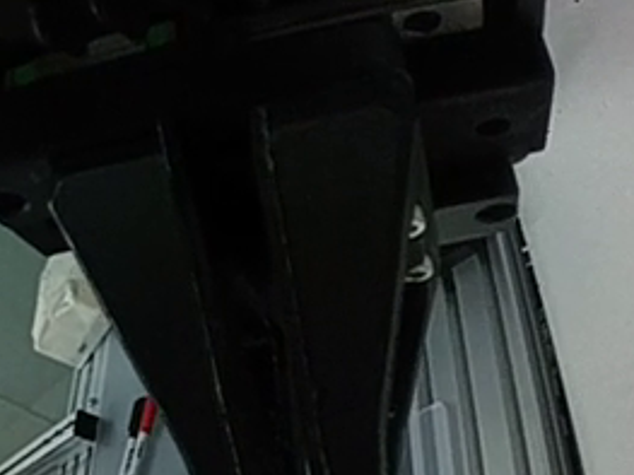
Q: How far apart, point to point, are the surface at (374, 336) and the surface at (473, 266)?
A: 16.6 in
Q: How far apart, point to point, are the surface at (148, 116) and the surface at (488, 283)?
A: 16.2 in
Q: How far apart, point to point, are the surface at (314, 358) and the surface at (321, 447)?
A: 0.5 in
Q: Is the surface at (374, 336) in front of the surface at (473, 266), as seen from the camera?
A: yes
